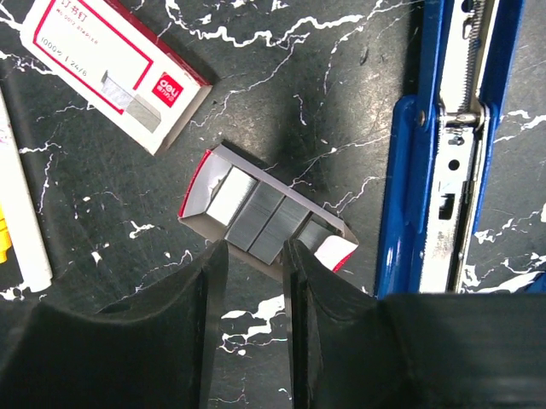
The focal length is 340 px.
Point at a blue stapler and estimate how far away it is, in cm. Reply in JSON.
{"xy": [444, 125], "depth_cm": 11.1}
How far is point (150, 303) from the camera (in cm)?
7.5
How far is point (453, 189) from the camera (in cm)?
11.9
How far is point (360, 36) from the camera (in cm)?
12.9
